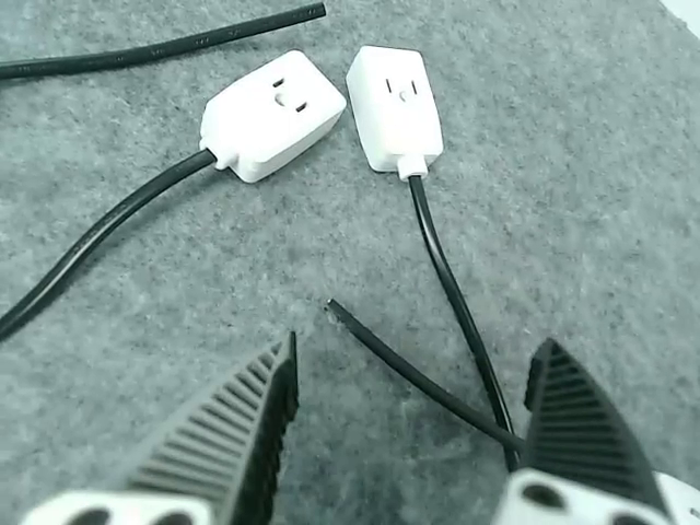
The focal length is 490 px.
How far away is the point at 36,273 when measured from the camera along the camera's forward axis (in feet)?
0.470

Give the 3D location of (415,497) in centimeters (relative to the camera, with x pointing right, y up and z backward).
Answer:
(2.2, -7.6, -16.2)

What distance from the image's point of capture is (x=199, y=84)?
0.604ft

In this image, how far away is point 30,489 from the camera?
126 millimetres

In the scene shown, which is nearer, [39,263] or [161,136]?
[39,263]

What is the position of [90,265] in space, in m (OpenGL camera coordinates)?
(-0.078, 0.000, -0.149)

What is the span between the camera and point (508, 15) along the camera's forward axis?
0.270 m

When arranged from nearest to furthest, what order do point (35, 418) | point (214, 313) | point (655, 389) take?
point (35, 418) → point (214, 313) → point (655, 389)

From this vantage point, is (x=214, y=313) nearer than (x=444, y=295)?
Yes

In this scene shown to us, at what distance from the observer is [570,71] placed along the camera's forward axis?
0.903 ft

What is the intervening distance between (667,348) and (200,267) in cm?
21.3

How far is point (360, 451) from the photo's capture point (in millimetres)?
160

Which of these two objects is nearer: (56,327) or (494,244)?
(56,327)

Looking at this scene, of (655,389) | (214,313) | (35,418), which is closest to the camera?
(35,418)

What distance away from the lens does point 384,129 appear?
0.613ft

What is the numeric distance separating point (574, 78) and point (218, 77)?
19.8 centimetres

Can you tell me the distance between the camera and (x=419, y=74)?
0.200 metres

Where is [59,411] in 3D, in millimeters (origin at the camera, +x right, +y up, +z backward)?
(-78, -40, -134)

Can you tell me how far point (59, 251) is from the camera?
0.148m

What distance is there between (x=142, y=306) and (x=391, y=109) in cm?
11.4

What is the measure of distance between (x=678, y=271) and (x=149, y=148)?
0.839 ft

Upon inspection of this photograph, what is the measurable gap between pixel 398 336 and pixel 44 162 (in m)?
0.130

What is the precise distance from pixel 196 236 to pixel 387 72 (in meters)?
0.098
